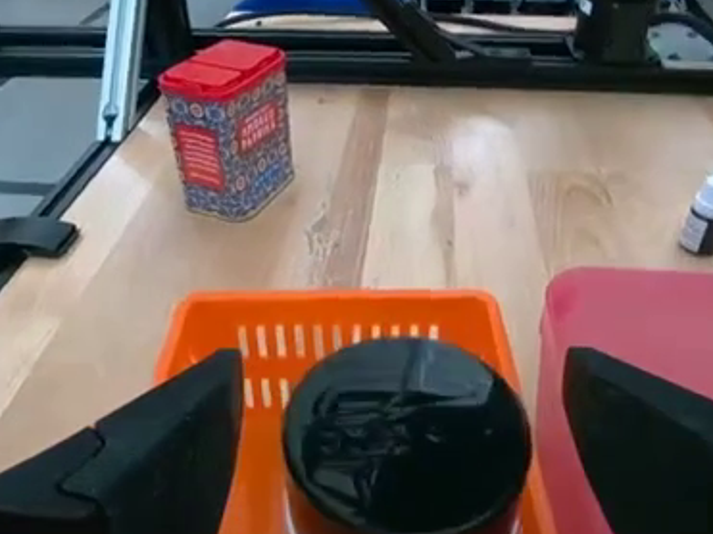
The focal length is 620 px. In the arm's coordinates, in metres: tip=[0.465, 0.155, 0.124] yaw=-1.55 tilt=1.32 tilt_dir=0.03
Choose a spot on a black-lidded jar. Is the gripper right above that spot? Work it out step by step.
Black-lidded jar: pixel (408, 450)
Spot straight below the gripper: (403, 374)
Error right in the image ≈ 0.000 m
Error up in the image ≈ -0.015 m
Image right, in the arm's axes = (cos(yaw), sin(yaw)) = (cos(-1.55), sin(-1.55)) = (0.021, -1.000)
Image up, in the arm's axes = (-sin(yaw), cos(yaw)) = (1.000, 0.021)
Move = error right * image right + error up * image up = 0.000 * (0.021, -1.000) + (-0.015) * (1.000, 0.021) = (-0.015, 0.000) m
New position = tip + move = (0.465, 0.155) + (-0.015, 0.000) = (0.450, 0.155) m
Length of the move = sqrt((-0.015)^2 + 0.000^2) = 0.015 m
Lined up (within 0.02 m)? 0.015 < 0.02, so yes
